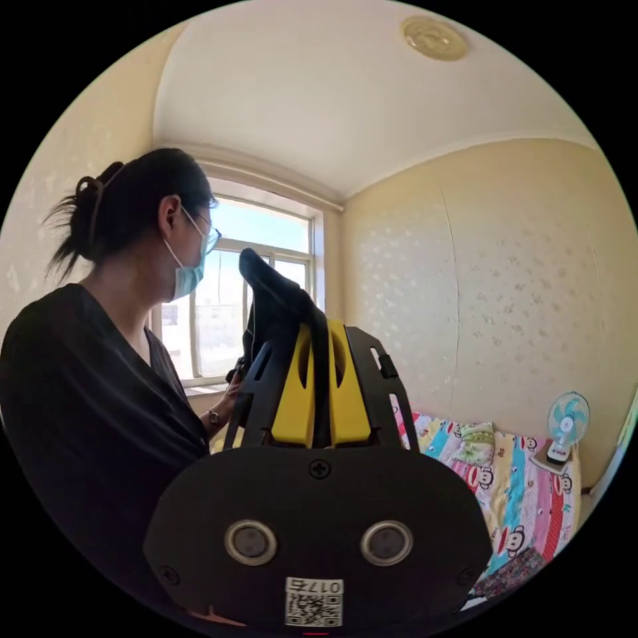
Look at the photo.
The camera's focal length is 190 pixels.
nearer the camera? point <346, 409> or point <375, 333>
point <346, 409>
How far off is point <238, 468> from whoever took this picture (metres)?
0.043
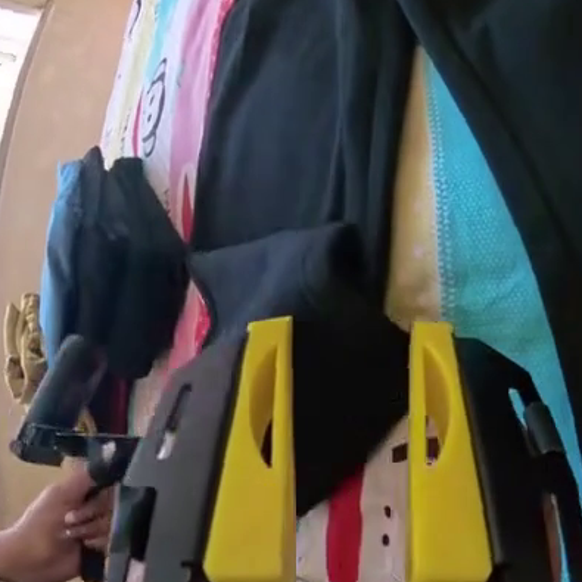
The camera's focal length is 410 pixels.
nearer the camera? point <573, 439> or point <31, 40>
point <573, 439>
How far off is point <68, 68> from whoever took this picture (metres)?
1.331
